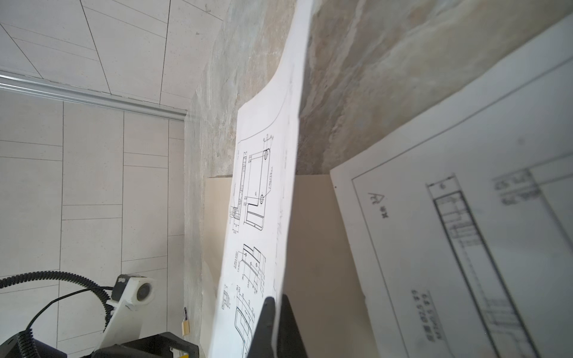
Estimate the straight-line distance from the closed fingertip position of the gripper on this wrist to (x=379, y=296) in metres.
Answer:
0.050

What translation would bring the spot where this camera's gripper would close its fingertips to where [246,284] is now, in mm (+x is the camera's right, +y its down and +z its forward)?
(-20, 9, 36)

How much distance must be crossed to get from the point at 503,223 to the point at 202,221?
0.437 m

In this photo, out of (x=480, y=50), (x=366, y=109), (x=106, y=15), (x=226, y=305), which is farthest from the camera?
(x=106, y=15)

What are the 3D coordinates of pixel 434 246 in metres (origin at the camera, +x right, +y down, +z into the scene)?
(0.061, 0.022, 0.078)

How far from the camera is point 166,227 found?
67.0cm

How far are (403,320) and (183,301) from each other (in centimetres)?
74.1

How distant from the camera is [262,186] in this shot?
0.134m

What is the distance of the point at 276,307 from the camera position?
82mm

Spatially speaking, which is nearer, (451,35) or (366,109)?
(451,35)

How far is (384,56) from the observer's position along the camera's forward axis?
0.315 ft

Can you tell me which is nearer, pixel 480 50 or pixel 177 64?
pixel 480 50

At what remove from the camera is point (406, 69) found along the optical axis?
0.087 m

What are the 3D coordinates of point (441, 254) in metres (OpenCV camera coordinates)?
(0.062, 0.024, 0.076)

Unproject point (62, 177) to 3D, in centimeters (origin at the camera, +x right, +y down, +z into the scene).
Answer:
(-59.6, -2.5, 54.9)

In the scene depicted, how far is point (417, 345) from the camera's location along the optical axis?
0.082 meters

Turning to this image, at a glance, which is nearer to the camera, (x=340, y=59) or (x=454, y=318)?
(x=454, y=318)

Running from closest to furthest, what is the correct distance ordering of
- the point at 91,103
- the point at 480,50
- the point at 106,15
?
1. the point at 480,50
2. the point at 106,15
3. the point at 91,103

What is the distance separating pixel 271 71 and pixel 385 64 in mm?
120

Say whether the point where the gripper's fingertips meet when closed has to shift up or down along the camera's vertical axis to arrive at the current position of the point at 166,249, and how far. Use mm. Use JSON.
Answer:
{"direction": "down", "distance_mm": 147}

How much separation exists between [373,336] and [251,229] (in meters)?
0.089

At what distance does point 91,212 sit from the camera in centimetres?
57.5

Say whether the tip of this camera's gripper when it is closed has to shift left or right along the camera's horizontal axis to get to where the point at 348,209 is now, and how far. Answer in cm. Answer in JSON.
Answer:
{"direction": "right", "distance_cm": 4.0}

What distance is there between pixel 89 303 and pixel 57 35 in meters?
0.626

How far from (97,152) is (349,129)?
748 mm

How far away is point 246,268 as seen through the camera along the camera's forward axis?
0.441 feet

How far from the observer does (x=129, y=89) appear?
563 millimetres
